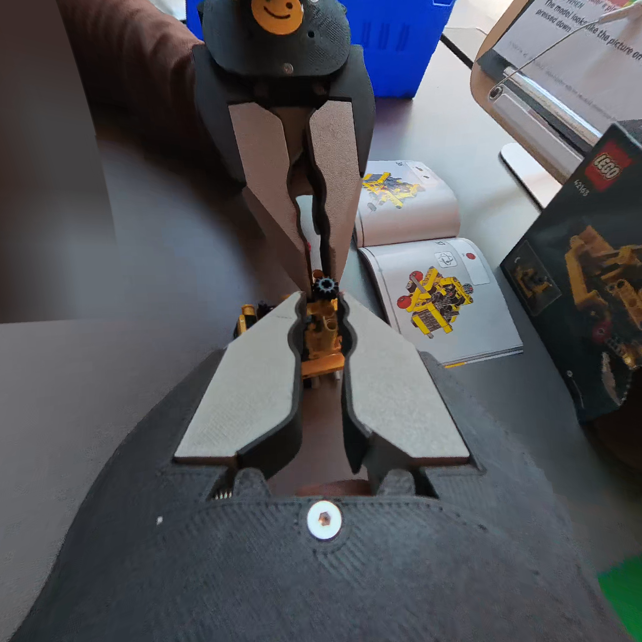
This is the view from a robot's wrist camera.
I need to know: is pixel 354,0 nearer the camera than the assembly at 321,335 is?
No

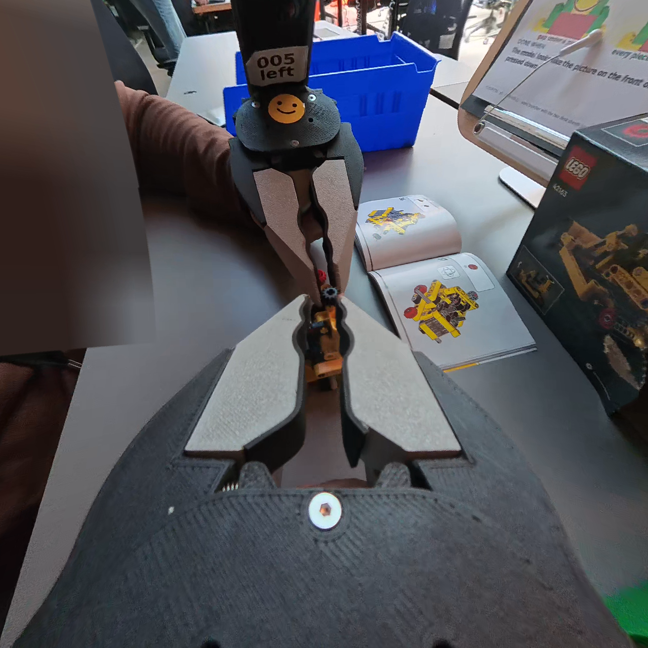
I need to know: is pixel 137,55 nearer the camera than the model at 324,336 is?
No

